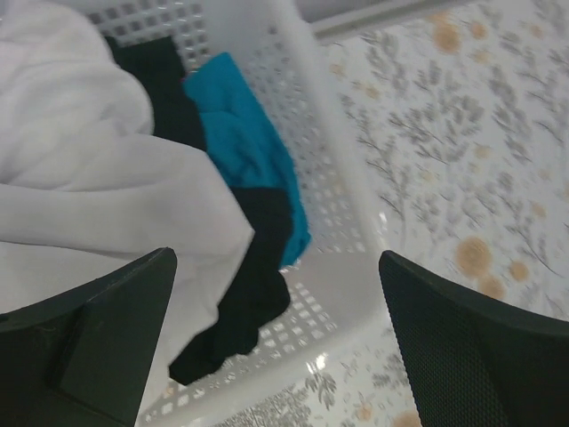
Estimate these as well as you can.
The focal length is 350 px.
What is the depth value of point (508, 358)?
[A] 0.04 meters
[B] 0.07 meters
Answer: B
Going by depth from the camera, is point (376, 205) the nearer one relative to point (402, 245)?
[A] Yes
[B] No
Answer: A
depth from camera for point (401, 229)
[A] 0.17 meters
[B] 0.34 meters
Answer: B
Quick one: depth of point (502, 287)?
[A] 0.35 meters
[B] 0.75 meters
[C] 0.17 meters
[D] 1.59 meters
Answer: A
I'd like the distance from the camera to point (338, 112).
[A] 0.40 meters
[B] 0.22 meters
Answer: B
For this image, determine the depth of point (468, 252).
[A] 0.21 meters
[B] 0.35 meters
[C] 0.12 meters
[D] 0.59 meters
Answer: B
